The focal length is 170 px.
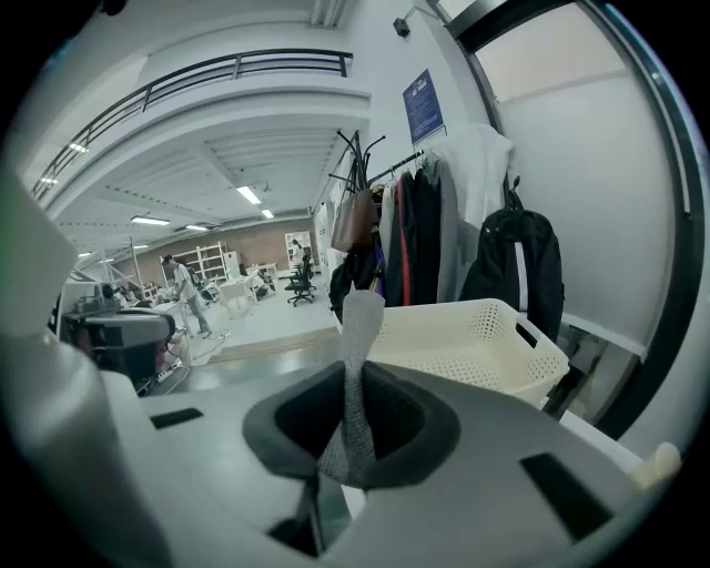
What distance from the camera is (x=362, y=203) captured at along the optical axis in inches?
28.74

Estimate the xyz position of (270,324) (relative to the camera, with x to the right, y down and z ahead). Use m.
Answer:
(-1.547, 0.797, 2.871)

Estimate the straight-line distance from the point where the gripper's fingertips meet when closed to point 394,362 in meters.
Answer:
0.337

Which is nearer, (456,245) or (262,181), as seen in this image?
(456,245)

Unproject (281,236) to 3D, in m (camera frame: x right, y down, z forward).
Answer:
(-2.314, -1.431, 5.024)

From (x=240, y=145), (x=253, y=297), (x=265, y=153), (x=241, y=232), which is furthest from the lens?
(x=241, y=232)

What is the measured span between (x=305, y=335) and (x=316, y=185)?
344.5 centimetres

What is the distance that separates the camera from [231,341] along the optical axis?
232.7cm

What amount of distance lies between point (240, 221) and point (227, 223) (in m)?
0.454

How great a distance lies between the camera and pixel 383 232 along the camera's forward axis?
85.3cm

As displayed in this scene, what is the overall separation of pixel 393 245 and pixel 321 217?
5.699 ft

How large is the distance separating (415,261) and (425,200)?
0.264 meters

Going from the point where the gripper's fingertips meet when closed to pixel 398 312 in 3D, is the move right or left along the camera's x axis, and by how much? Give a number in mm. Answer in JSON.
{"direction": "right", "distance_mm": 115}

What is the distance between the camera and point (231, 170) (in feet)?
7.026

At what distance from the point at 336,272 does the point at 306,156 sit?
2.538 m

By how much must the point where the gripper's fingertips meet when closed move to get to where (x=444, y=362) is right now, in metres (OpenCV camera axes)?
(0.233, 0.149, 0.259)

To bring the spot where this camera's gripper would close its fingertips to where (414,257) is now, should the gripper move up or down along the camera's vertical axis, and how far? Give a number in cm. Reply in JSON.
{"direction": "up", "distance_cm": 15.7}

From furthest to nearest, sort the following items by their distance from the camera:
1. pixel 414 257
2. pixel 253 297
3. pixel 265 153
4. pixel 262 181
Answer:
1. pixel 253 297
2. pixel 262 181
3. pixel 265 153
4. pixel 414 257

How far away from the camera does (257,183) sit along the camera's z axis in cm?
273.9

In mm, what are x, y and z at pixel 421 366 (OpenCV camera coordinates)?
(166, 210, 371)

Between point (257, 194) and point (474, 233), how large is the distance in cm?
382.1

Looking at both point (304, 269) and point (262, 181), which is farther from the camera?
point (304, 269)

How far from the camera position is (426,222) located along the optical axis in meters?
0.639

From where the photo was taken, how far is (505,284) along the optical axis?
363 mm

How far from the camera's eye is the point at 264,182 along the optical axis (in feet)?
9.341

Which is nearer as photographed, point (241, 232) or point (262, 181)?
point (262, 181)

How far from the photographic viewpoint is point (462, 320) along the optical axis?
36.3 cm
